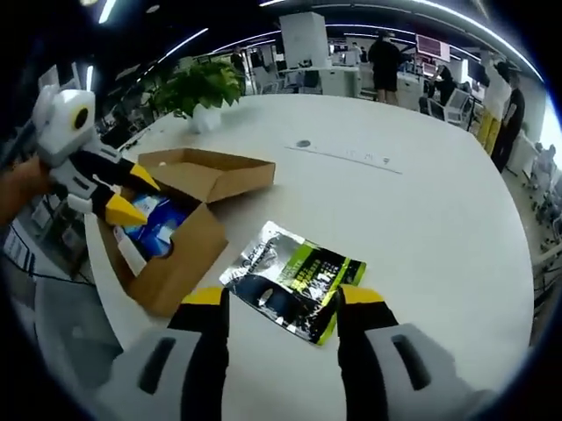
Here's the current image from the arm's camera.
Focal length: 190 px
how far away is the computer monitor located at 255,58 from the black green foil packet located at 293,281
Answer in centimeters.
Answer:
~622.1 centimeters
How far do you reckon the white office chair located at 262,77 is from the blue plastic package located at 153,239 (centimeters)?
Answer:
~335.3 centimeters
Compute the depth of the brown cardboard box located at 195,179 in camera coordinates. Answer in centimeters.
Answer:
~30.8 centimeters
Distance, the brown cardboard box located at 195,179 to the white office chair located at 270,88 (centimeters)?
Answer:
~296.8 centimeters
